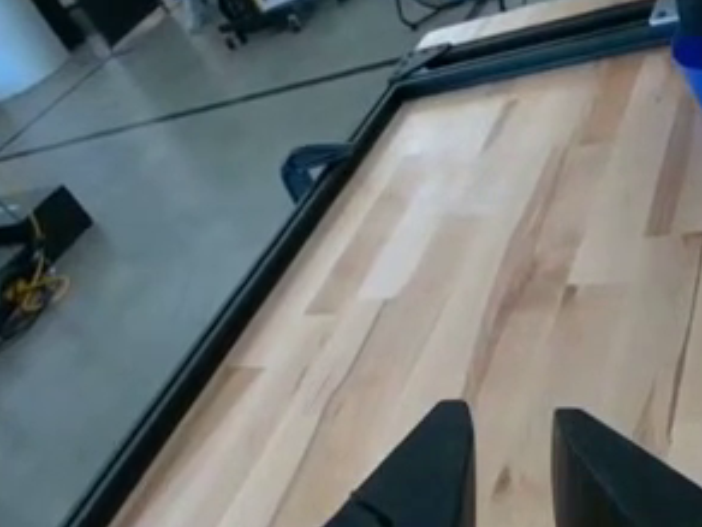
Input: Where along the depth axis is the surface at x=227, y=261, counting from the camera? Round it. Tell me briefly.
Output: The distance from the camera to the surface at x=227, y=261 is 282 centimetres.
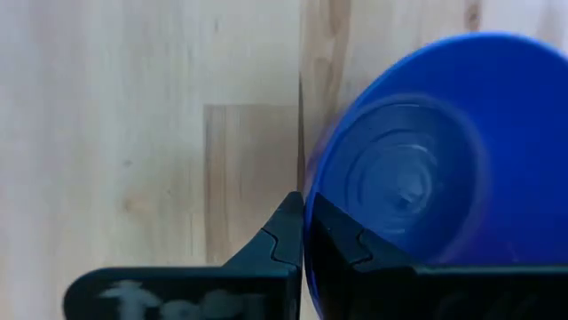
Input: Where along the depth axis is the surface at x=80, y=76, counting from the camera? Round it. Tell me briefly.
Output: The distance from the camera to the surface at x=80, y=76 is 12 centimetres.
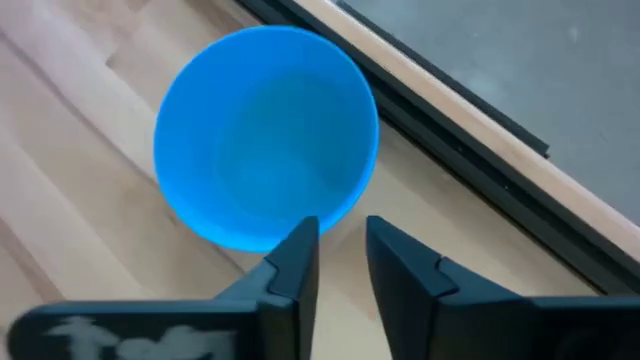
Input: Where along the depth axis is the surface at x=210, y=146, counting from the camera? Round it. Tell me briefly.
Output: The distance from the camera to the surface at x=210, y=146 is 20 centimetres.
